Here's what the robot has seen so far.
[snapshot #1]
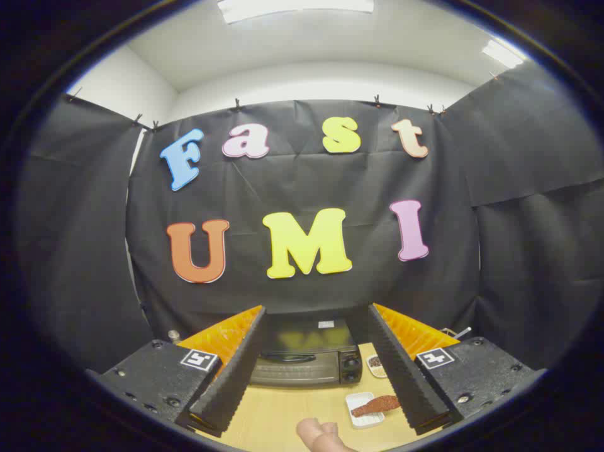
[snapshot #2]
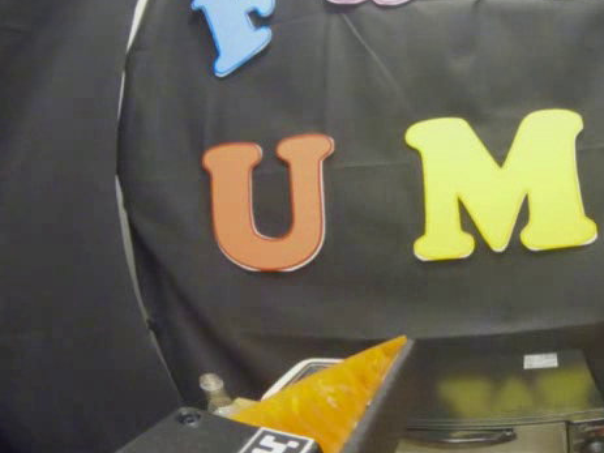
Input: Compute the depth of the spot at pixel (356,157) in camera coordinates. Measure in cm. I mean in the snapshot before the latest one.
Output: ~87.6 centimeters.
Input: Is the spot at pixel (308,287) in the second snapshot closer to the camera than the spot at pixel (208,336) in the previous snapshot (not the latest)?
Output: No.
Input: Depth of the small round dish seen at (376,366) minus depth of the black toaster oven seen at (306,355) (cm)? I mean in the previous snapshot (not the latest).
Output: ~7.8 centimeters.
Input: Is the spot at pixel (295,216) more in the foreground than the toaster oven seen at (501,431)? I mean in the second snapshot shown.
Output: No.
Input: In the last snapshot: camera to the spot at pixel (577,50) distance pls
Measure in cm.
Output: ~61.0 centimeters.
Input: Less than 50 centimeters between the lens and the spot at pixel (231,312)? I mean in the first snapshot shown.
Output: No.
